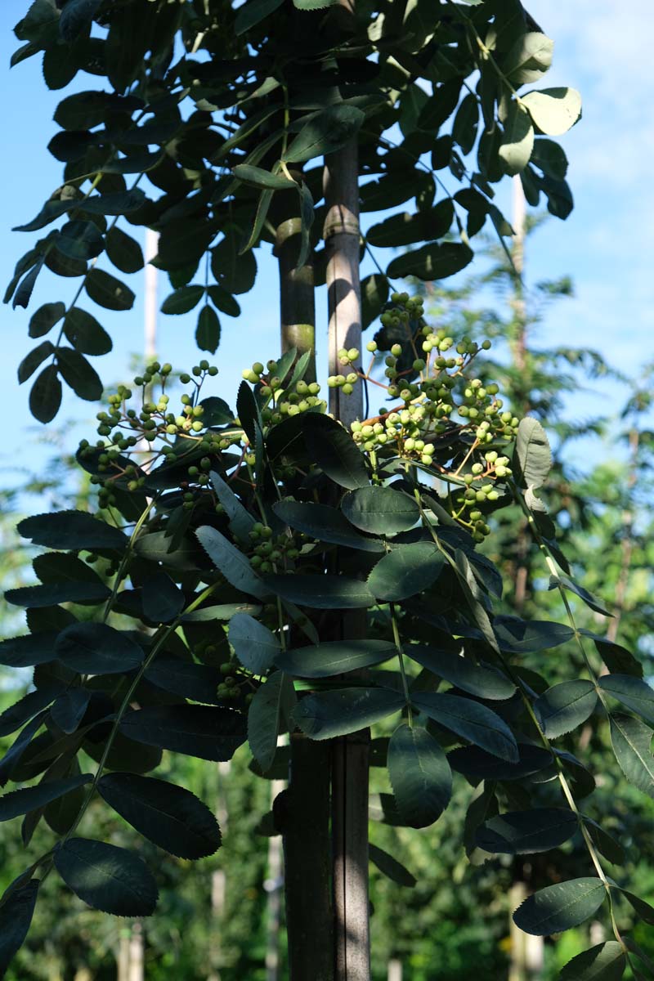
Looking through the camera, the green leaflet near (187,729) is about 72.7 cm away.
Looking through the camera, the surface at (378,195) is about 100.9 cm away.
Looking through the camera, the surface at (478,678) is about 73.2 cm away.
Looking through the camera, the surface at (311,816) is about 79.9 cm away.
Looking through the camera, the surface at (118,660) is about 75.8 cm away.
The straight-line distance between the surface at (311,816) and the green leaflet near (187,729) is 10.9 cm.
